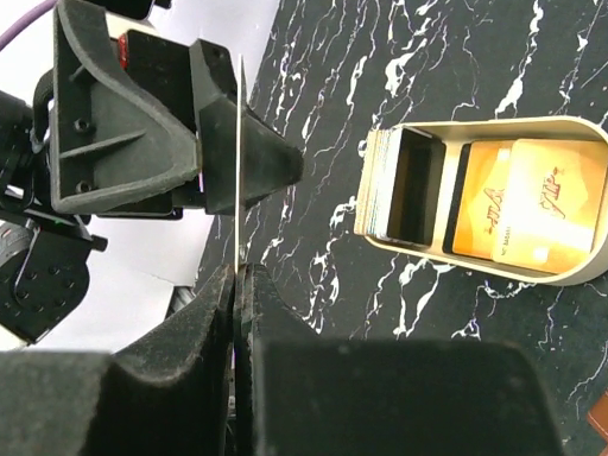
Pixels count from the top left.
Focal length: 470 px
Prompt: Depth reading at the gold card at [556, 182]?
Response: 29.7 centimetres, roughly.

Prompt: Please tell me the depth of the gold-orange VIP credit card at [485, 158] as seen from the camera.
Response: It's about 34.0 centimetres away.

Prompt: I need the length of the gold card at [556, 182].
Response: About 8.5 centimetres.

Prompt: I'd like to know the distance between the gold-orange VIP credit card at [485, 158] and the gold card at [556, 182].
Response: Roughly 5.5 centimetres in a straight line.

